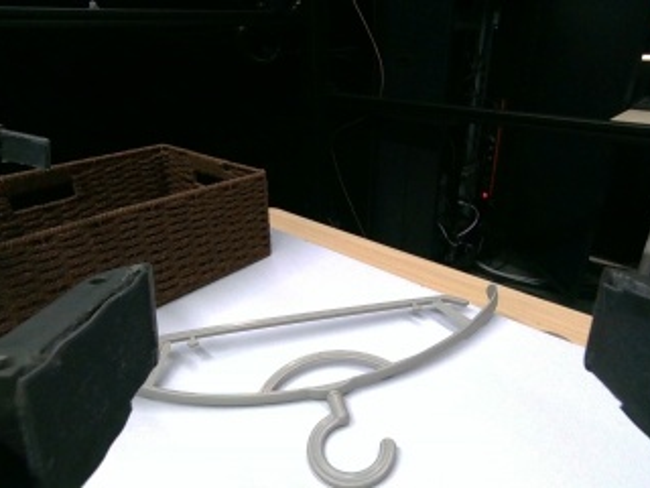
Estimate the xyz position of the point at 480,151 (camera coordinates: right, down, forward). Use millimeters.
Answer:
(651, -387, 1847)

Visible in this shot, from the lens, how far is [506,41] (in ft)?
5.637

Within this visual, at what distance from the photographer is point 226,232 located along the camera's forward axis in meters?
0.551

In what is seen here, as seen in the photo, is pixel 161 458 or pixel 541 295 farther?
pixel 541 295

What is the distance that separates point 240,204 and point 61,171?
0.882 ft

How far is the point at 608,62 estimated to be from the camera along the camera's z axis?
1.266 metres

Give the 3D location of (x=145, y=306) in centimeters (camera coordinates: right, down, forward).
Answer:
(-3.6, 1.2, 8.7)

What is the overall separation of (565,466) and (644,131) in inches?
35.41

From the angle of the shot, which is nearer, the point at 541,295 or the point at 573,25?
the point at 573,25

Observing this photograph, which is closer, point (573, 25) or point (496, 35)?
point (573, 25)

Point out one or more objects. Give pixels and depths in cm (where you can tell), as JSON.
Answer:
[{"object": "basket", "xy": [100, 228], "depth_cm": 43.3}, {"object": "hanger", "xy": [323, 356]}]

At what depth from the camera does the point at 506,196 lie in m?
1.740

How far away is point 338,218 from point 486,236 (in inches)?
25.80

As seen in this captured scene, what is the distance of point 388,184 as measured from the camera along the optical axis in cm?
160.9

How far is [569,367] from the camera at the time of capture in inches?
15.66

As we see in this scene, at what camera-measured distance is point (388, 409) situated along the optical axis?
1.192 ft

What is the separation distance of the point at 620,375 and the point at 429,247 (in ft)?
5.136

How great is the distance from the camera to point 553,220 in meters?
1.524
